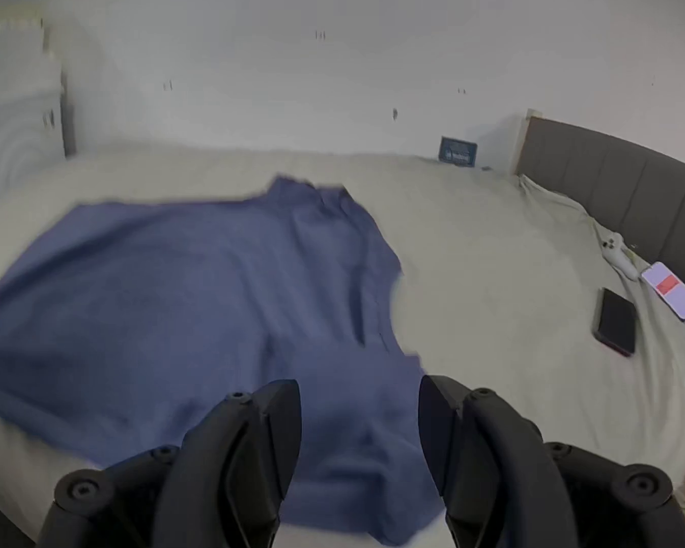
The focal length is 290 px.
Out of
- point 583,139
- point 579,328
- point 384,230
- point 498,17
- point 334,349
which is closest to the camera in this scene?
point 334,349

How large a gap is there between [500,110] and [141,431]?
147.2 centimetres

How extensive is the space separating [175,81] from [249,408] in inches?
52.99

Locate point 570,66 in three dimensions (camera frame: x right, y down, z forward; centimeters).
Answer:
(109.0, -99.6, 85.2)

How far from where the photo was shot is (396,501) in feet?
0.529

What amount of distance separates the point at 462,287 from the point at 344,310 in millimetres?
173

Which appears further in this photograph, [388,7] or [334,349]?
[388,7]

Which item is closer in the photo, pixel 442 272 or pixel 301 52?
pixel 442 272

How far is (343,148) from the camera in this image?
111.4 cm

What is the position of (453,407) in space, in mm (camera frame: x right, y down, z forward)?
(36, 45, 85)

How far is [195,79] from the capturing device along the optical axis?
0.910 m

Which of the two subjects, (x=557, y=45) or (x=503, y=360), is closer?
(x=503, y=360)

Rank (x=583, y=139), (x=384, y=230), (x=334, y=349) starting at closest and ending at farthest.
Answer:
1. (x=334, y=349)
2. (x=384, y=230)
3. (x=583, y=139)

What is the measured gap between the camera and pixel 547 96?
3.134 feet

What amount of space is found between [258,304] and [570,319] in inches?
16.46

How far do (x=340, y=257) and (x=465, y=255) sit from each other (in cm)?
20.8

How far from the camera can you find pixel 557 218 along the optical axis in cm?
62.8

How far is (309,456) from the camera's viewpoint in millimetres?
186

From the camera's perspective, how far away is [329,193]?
51.3cm

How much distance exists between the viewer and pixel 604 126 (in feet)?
3.297

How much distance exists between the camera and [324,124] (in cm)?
105.4

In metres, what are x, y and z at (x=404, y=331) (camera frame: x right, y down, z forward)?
(0.066, 0.062, 0.301)

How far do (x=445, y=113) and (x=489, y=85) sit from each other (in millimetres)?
250
